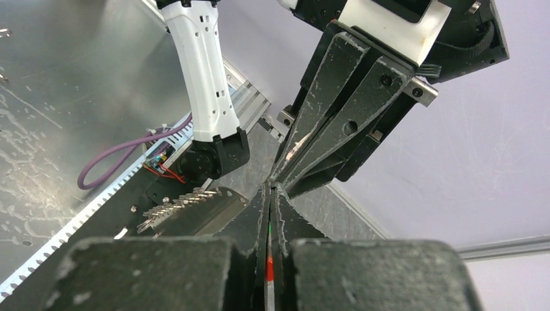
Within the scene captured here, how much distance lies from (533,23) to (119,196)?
2.368 feet

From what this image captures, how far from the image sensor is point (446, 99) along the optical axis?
57.9cm

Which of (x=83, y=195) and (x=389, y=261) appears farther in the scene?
(x=83, y=195)

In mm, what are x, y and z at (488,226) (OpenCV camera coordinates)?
(578, 188, 747)

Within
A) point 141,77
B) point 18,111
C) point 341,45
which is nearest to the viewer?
point 341,45

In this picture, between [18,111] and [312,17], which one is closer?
[312,17]

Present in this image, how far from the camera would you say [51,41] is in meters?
0.479

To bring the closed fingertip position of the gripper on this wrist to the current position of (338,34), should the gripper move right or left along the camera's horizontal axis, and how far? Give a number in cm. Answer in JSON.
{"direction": "right", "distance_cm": 4.0}

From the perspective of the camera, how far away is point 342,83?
0.539 ft

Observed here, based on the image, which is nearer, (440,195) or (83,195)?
(83,195)

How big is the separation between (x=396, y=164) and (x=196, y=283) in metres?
0.775

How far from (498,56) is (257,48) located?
544mm

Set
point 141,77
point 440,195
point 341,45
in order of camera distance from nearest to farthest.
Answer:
point 341,45, point 141,77, point 440,195

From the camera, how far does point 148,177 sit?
1.583ft

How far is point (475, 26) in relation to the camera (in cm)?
18.3

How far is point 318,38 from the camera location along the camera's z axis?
594 millimetres

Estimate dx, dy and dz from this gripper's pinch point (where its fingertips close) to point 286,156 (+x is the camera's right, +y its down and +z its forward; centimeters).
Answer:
(1.0, -1.7, 2.3)

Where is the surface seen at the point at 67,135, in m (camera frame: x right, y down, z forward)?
(-0.323, -0.034, 0.437)

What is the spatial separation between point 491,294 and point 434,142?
44.4cm

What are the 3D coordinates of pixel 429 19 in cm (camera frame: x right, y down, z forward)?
(8.4, -7.4, 14.9)

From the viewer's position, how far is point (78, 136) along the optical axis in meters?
0.446

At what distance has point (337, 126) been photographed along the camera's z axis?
0.167 metres

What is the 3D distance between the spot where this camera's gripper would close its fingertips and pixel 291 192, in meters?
0.043

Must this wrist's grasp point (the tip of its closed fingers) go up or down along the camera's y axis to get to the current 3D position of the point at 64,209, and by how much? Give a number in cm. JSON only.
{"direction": "down", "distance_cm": 5.9}

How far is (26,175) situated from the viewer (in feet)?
1.270

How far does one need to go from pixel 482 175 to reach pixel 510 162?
61mm
